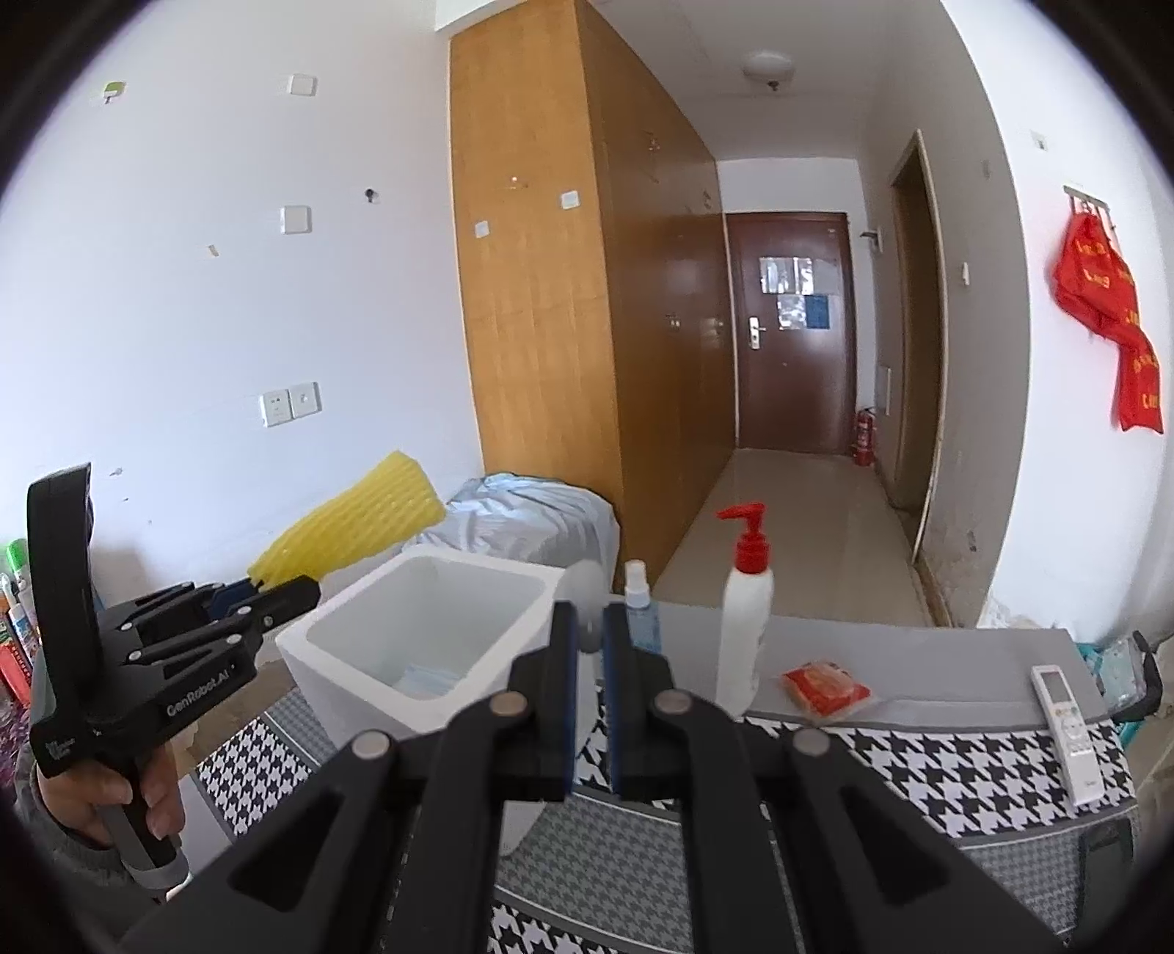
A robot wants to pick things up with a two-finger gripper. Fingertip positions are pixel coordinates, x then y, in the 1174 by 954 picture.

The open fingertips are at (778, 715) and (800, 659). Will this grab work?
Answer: No

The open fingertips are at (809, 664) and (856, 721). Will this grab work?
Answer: Yes

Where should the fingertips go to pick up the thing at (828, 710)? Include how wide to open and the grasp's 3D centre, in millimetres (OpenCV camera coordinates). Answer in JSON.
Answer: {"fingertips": [[801, 722], [847, 669]], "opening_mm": 90, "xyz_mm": [224, 183, 352]}

